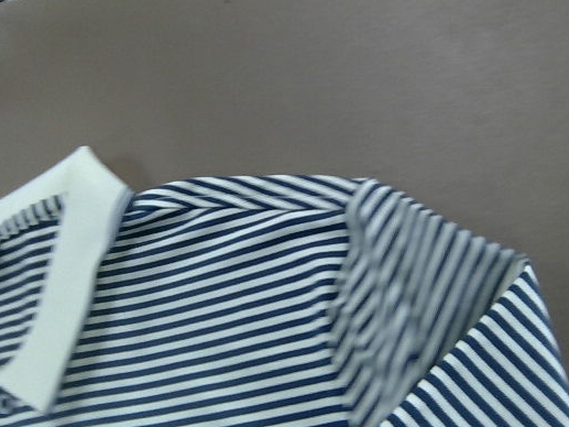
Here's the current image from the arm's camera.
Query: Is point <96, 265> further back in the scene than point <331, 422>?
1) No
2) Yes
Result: 2
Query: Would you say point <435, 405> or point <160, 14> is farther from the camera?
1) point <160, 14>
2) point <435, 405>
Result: 1
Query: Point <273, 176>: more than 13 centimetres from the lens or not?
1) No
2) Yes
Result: 2
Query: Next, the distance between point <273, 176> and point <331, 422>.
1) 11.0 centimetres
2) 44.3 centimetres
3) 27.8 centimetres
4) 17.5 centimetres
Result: 1
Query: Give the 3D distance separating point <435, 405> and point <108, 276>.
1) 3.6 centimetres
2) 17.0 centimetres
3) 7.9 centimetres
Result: 2
